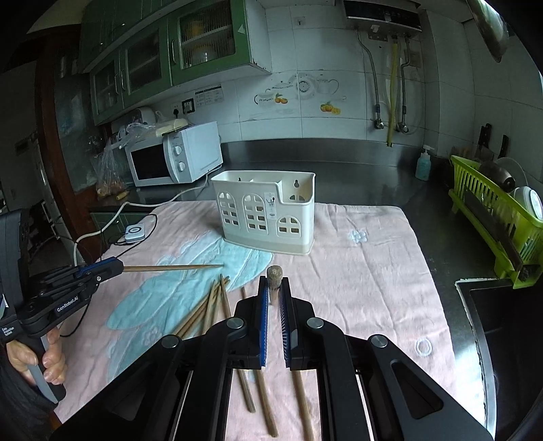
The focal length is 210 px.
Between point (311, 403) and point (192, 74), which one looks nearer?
point (311, 403)

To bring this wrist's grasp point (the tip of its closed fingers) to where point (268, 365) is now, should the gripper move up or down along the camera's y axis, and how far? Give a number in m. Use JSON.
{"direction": "down", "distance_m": 0.133}

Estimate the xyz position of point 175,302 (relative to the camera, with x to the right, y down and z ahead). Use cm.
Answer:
(-16.5, 12.4, 32.0)

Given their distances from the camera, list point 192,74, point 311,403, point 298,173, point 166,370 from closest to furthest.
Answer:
point 166,370
point 311,403
point 298,173
point 192,74

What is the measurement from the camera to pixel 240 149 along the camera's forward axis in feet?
3.58

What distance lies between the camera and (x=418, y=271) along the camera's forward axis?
317 millimetres

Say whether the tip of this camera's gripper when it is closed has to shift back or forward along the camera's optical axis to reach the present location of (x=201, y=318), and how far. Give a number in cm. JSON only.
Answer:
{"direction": "forward", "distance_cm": 16.1}

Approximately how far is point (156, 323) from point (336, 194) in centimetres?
61.2

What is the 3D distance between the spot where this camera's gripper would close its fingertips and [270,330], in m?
0.17

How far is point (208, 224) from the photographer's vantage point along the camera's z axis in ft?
1.75

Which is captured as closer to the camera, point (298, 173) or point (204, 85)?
point (298, 173)

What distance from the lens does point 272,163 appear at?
3.453 ft

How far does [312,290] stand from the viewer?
322mm

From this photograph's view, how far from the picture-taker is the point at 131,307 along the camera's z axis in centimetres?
30.6

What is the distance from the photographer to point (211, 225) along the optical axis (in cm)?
52.7

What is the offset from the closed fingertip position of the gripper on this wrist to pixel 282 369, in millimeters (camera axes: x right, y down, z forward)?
(14, 135, 89)

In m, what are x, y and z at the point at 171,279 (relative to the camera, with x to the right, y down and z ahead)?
(-0.194, 0.094, 0.367)

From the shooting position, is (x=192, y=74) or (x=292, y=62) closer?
(x=192, y=74)

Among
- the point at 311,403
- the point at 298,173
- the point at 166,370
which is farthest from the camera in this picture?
the point at 298,173

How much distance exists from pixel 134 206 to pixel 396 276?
0.98m

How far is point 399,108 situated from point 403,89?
110mm

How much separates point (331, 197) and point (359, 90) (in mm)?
631

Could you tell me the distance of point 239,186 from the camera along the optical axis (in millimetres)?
363

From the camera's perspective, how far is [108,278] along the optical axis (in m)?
0.18

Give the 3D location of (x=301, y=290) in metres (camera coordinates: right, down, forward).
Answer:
(0.049, 0.096, 0.324)

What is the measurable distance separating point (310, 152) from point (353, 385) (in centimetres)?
107.3

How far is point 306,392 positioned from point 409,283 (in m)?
0.25
